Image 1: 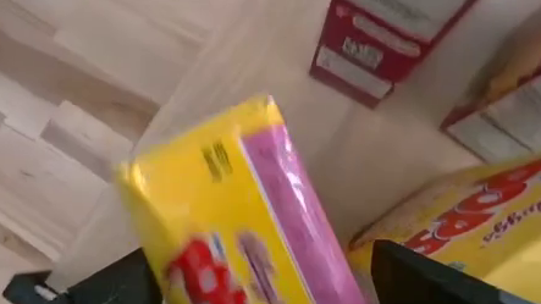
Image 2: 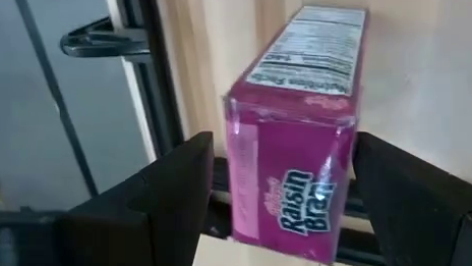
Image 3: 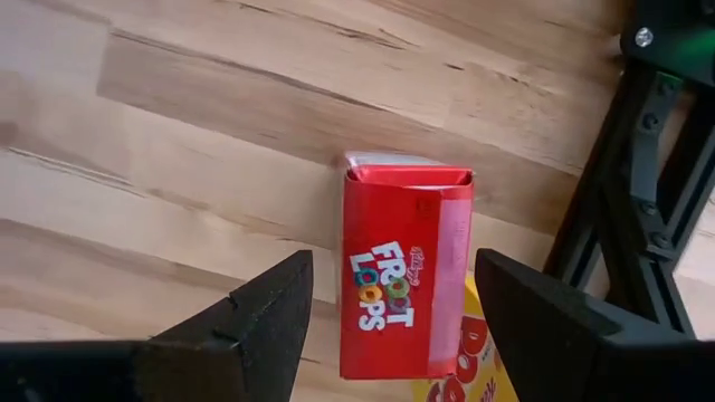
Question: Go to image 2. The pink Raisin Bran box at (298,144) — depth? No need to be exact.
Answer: 9 cm

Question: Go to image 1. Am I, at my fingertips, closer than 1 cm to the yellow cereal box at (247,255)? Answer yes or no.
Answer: no

